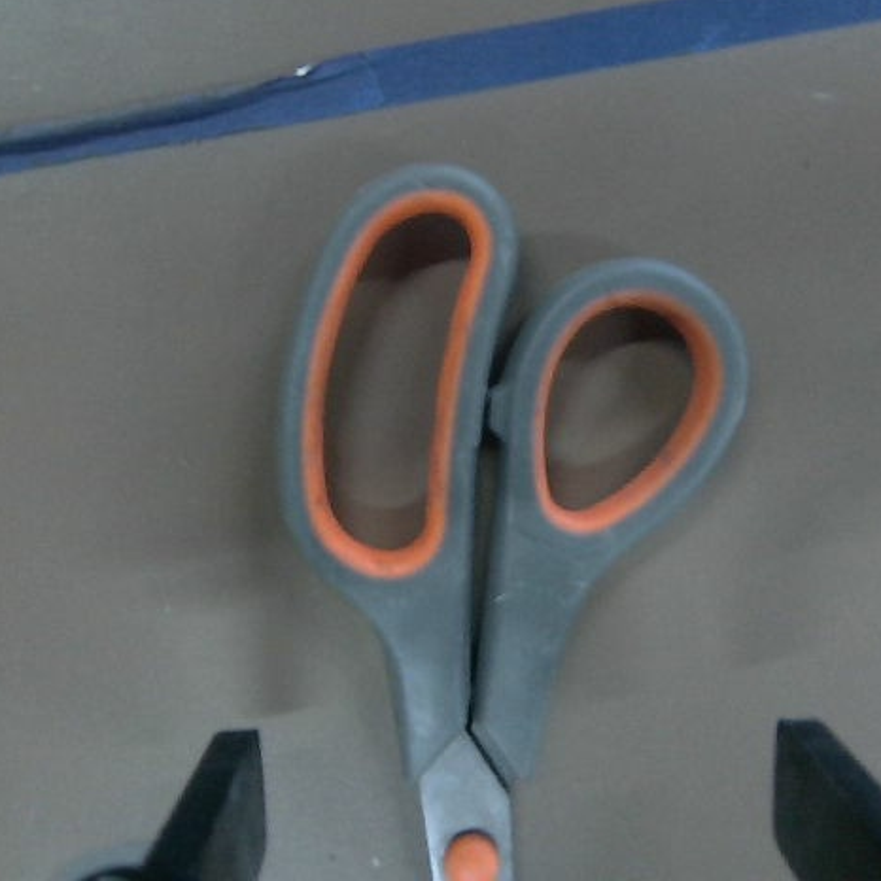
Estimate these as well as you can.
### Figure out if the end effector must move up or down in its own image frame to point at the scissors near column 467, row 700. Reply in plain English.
That's a move up.

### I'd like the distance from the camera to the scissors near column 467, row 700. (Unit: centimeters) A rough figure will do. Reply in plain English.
Roughly 15 cm from the viewpoint.

